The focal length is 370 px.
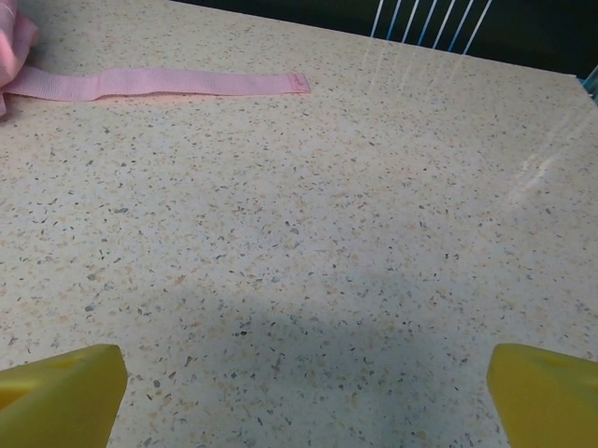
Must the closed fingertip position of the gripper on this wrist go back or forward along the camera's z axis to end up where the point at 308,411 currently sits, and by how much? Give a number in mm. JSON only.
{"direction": "forward", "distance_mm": 67}

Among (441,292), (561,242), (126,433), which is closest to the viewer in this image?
(126,433)

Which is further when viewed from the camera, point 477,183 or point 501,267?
point 477,183

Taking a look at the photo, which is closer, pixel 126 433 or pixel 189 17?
pixel 126 433

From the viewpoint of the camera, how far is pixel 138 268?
191mm

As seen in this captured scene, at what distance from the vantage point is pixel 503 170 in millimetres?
285

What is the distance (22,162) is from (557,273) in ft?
1.11

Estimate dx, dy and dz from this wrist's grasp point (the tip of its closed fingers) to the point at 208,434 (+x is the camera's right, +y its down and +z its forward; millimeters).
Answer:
(-39, 51, 56)

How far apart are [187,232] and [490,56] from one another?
41.6 cm

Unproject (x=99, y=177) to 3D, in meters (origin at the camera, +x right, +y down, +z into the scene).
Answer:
(-0.124, -0.031, 0.223)

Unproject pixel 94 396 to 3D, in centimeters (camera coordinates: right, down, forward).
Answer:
(-4.6, 3.8, 8.2)

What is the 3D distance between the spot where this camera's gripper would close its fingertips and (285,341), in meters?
0.09

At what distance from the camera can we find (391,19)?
40.6 cm

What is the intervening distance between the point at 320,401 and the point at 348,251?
85 mm

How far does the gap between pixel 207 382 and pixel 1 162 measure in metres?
0.19

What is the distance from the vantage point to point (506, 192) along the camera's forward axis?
26.9 cm

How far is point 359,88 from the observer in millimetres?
329

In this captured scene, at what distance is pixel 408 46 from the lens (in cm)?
39.7

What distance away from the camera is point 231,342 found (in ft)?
0.57

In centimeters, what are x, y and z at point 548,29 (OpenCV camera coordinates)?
(27.4, -21.9, 39.9)

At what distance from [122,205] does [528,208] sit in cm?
27.3

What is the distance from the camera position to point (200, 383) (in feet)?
0.53

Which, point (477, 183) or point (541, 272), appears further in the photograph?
point (477, 183)

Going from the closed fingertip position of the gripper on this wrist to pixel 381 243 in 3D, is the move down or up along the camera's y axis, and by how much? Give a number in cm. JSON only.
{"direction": "up", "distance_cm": 2.5}

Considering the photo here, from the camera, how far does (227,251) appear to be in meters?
0.20

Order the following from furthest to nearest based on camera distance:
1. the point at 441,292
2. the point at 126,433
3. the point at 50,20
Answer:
the point at 50,20 → the point at 441,292 → the point at 126,433

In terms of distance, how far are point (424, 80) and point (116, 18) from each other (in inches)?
11.90
